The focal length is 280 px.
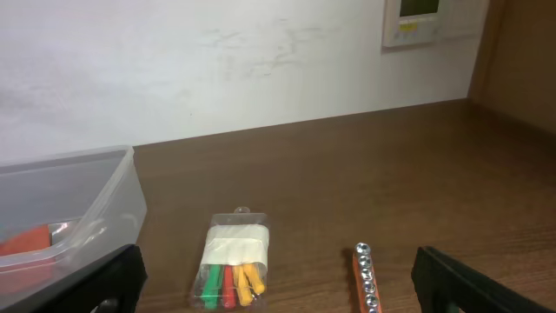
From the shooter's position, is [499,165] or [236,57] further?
[236,57]

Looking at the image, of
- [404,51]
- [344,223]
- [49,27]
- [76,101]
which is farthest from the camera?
[404,51]

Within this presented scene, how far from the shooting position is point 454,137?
51.9 centimetres

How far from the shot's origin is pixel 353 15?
55.3cm

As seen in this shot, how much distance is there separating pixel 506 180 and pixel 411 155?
0.433 feet

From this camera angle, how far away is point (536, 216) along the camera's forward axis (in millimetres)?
335

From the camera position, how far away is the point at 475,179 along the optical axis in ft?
1.331

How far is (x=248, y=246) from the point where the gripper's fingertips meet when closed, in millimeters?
206

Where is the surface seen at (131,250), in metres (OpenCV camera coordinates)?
(-0.046, 0.030, 0.089)

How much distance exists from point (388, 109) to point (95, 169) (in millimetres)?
597

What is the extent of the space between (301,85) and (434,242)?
40.0 centimetres

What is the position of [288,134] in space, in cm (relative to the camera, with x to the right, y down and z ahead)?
(2.8, -4.4, 59.0)

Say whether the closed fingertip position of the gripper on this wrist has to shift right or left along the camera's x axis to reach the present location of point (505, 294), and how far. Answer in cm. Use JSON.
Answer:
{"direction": "right", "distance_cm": 5.1}

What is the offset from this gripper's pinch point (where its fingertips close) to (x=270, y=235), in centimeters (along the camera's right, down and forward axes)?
(-0.6, 6.3, 25.1)

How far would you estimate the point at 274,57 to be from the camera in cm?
56.8

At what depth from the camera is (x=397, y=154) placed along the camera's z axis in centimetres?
48.7

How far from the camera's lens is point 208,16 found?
20.27 inches

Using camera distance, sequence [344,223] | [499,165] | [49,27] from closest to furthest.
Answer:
[344,223] < [499,165] < [49,27]

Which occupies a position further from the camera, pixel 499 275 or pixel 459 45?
pixel 459 45

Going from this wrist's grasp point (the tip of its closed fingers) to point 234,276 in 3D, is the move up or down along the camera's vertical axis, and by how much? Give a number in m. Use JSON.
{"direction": "down", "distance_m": 0.080}

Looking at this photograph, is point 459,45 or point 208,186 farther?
point 459,45

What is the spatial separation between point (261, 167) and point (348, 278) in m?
0.248

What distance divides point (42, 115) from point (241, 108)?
1.284 ft

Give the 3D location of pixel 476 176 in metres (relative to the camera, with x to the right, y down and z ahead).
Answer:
(0.296, 0.032, 0.411)

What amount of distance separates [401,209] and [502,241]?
10.7cm

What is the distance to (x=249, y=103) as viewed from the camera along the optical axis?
606mm

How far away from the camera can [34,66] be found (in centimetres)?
50.9
